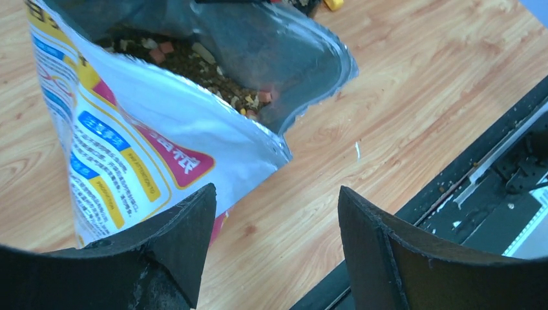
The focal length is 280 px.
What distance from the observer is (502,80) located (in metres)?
0.542

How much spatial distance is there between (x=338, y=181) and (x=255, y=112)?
0.193 m

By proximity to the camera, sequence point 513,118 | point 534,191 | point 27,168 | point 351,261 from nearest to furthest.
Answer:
point 351,261 < point 27,168 < point 534,191 < point 513,118

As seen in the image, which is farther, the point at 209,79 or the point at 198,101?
the point at 209,79

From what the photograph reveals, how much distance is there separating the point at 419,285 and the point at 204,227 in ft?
0.290

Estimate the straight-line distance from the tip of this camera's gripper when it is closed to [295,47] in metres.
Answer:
0.148

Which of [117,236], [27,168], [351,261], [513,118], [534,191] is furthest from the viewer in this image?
[513,118]

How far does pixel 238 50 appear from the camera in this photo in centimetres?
27.7

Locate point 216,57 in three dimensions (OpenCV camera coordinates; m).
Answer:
(-0.066, -0.107, 0.295)

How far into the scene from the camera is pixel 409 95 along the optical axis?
0.498 metres

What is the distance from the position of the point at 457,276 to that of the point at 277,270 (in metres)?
0.363

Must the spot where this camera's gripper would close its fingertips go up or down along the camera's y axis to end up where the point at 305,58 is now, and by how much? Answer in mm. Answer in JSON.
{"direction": "up", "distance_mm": 105}

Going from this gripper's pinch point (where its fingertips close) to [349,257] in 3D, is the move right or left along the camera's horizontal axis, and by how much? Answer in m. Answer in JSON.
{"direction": "right", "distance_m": 0.033}

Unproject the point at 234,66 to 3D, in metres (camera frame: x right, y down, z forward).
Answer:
(-0.048, -0.097, 0.298)

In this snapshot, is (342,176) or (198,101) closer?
(198,101)

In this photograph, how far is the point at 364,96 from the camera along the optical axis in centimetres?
48.3

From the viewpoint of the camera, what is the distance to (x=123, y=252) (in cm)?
6.1

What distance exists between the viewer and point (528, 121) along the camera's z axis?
521 mm

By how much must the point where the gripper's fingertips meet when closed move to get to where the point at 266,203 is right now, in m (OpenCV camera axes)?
(-0.017, 0.050, 0.259)

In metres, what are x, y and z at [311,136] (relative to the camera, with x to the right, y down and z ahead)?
(0.051, -0.034, 0.448)

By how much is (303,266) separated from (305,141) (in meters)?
0.187

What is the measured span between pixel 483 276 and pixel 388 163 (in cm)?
43.6

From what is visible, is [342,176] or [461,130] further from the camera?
[461,130]

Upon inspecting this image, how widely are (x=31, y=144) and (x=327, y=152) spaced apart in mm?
423

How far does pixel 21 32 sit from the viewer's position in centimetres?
42.3

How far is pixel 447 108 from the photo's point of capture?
0.503 metres

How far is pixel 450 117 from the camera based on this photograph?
499mm
